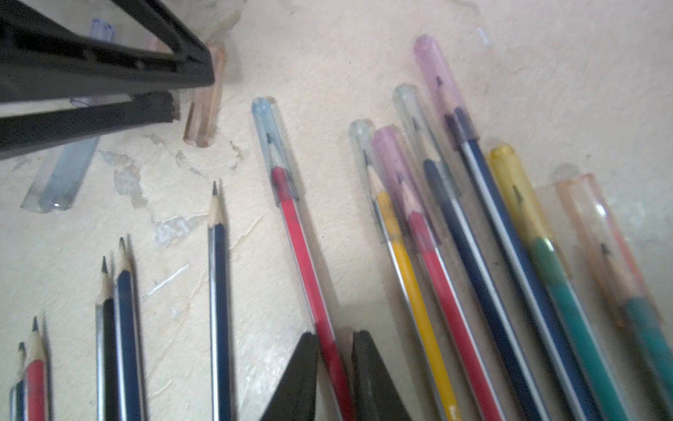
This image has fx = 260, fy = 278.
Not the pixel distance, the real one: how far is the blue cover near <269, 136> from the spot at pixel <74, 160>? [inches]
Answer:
About 4.2 inches
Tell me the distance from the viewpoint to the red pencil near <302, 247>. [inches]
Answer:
About 4.2 inches
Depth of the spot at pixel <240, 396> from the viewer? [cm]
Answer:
About 10.5 centimetres
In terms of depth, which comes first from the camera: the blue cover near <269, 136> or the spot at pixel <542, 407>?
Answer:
The spot at pixel <542, 407>
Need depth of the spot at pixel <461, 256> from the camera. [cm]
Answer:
About 9.4 centimetres
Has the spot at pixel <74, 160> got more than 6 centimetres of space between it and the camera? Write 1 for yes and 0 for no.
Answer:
1
